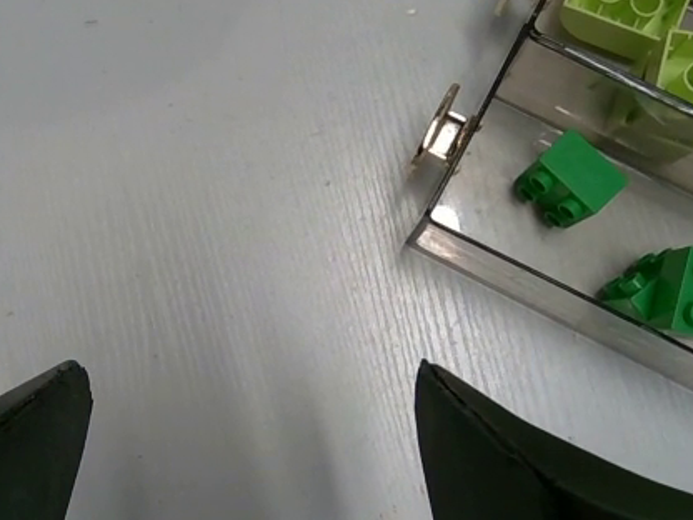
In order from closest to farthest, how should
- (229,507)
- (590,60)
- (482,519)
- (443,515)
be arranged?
(482,519), (443,515), (590,60), (229,507)

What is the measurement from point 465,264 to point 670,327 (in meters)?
0.084

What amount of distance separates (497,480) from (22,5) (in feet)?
1.056

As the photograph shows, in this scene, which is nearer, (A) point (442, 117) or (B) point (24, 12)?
(A) point (442, 117)

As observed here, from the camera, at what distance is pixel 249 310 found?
29.3 cm

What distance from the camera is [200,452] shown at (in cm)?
28.3

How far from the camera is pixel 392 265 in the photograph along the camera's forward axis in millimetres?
299

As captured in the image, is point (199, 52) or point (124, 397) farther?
point (199, 52)

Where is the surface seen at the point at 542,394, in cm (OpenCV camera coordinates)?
(8.5, 5.9, 29.3)

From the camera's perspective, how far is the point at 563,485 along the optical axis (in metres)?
0.082

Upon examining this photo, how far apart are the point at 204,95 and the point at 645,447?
25.3 centimetres

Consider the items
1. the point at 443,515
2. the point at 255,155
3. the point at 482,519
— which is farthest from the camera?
the point at 255,155

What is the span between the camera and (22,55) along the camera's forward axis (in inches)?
12.13

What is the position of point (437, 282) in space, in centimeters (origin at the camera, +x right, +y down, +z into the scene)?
(4.0, 1.1, 29.8)

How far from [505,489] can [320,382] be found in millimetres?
201

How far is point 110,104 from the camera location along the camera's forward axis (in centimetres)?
30.6

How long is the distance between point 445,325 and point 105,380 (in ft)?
0.512

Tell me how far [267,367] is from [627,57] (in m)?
0.213

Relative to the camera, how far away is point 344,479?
11.17 inches

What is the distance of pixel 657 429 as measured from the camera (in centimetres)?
29.2

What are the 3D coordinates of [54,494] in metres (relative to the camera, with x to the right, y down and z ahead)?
(-0.057, 0.045, 0.119)

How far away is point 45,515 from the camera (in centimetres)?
11.4

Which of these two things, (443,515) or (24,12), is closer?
(443,515)
